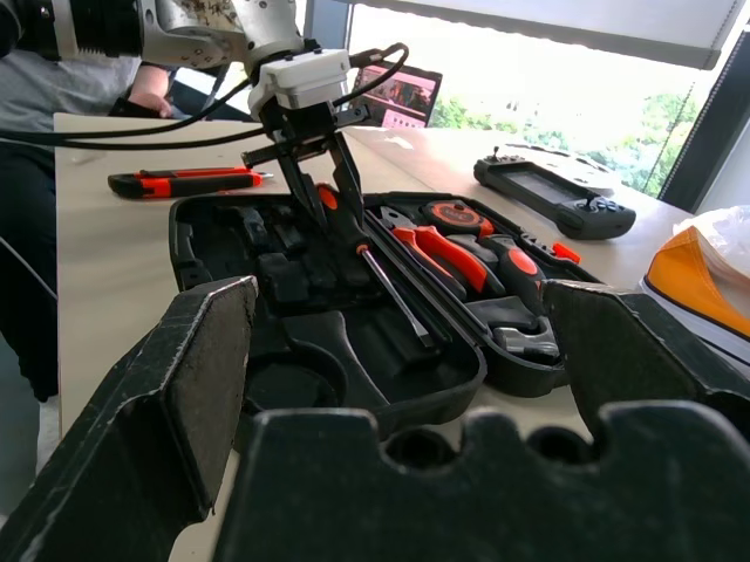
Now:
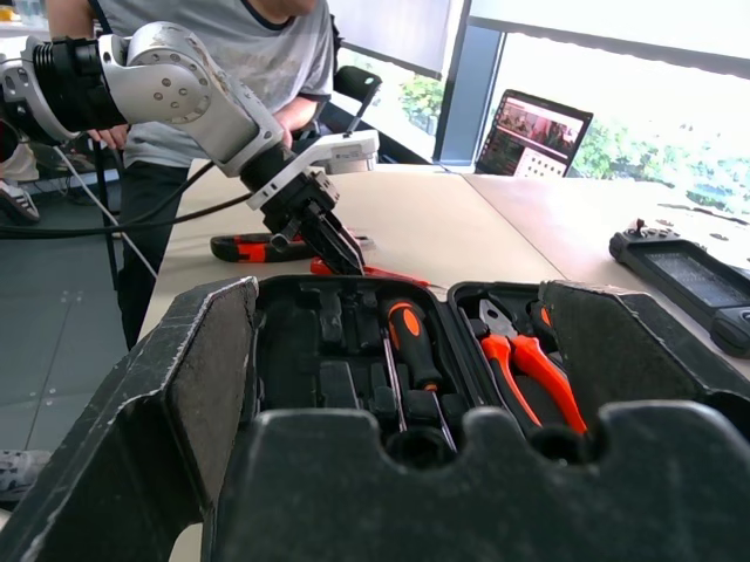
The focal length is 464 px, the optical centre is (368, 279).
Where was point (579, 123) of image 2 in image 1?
[432, 83]
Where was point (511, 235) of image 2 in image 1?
[392, 169]
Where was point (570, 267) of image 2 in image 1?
[445, 189]
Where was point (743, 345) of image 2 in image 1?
[579, 227]
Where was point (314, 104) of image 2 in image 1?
[167, 77]
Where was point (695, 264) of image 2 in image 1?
[539, 177]
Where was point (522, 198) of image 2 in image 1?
[396, 143]
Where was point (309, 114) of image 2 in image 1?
[166, 87]
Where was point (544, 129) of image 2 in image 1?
[401, 91]
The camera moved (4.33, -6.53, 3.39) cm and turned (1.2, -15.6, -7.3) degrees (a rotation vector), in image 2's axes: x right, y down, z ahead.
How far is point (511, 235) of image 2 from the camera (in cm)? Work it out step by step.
In image 1: (392, 169)
Lens distortion: small
With the camera's turn undone = (392, 169) rotated by (-1.2, 15.6, 7.3) degrees = (537, 186)
Parallax in y = 186 - 235 = -49 px
Pixels from centre = 186 - 279 = -93 px
Depth = (focal length · move down - pixels from centre · move ahead) / parallax = (464 · (-6.53) - (-93) · 3.39) / (-49) = (-3029.92 - (-315.27)) / (-49) = -2714.65 / (-49) = 55.4 cm
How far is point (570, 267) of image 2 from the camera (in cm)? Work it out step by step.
In image 1: (445, 189)
Lens distortion: small
With the camera's turn undone = (445, 189) rotated by (-1.2, 15.6, 7.3) degrees = (595, 211)
Parallax in y = 211 - 267 = -56 px
Pixels from centre = 211 - 279 = -68 px
Depth = (focal length · move down - pixels from centre · move ahead) / parallax = (464 · (-6.53) - (-68) · 3.39) / (-56) = (-3029.92 - (-230.52)) / (-56) = -2799.4 / (-56) = 50.0 cm
